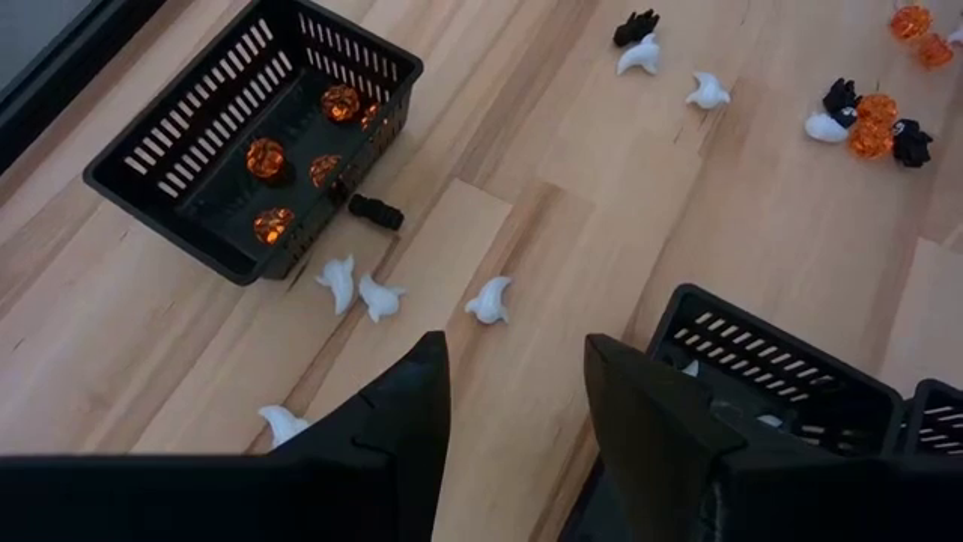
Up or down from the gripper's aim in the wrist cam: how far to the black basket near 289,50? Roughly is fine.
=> Up: 9 centimetres
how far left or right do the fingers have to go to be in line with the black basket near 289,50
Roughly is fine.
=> Left: 14 centimetres
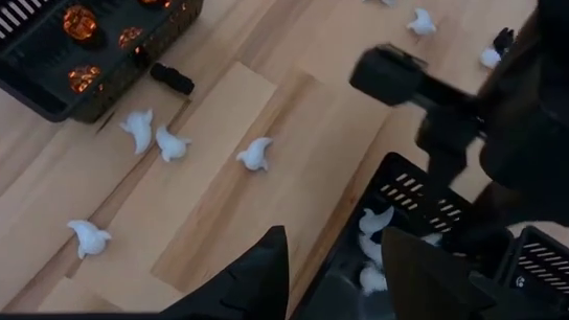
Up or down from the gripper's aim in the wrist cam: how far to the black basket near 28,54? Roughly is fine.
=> Up: 6 centimetres
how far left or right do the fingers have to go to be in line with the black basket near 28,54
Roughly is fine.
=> Left: 22 centimetres
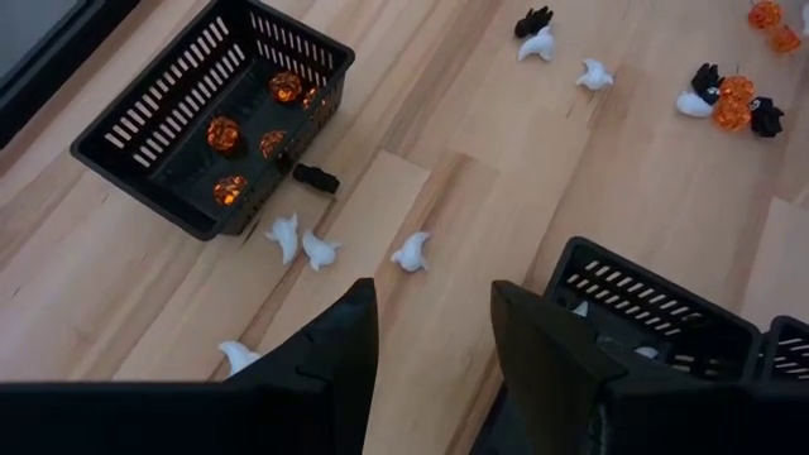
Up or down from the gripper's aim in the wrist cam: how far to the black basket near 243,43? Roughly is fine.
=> Up: 8 centimetres
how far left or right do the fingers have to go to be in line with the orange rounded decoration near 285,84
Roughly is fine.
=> Left: 10 centimetres
